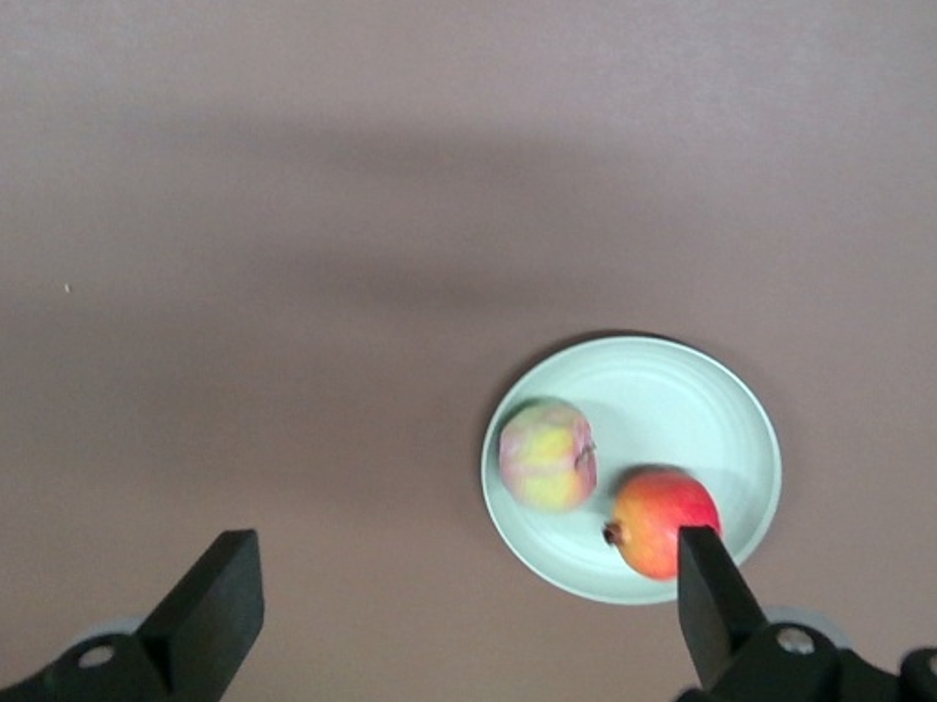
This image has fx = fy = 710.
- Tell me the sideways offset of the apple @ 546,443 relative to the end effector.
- Approximately 3.4 cm to the right.
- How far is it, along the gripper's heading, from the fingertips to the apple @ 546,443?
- It's 32.1 cm.
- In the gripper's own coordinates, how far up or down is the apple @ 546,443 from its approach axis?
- You'd move 9.0 cm down.
